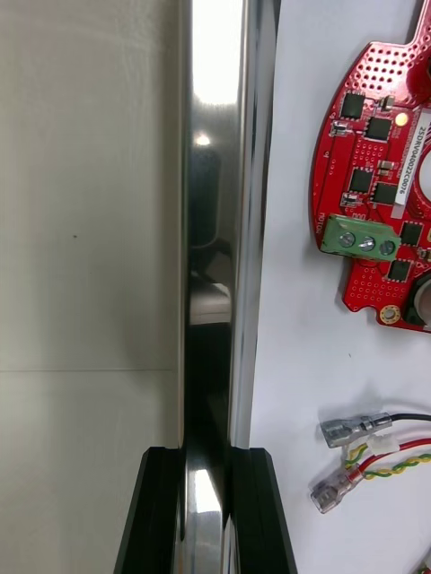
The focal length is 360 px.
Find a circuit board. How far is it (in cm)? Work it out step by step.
Pixel: (378, 180)
Edge pixels: (370, 42), (370, 308)
Size in pixels = 308 - 42 = 266 px
Actual size ~ 7.6 cm
Depth = focal length * actual size / size in pixels = 360 * 7.6 / 266 = 10.3 cm
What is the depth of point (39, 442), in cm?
12.5
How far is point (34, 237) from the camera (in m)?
0.103
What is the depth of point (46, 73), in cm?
9.1
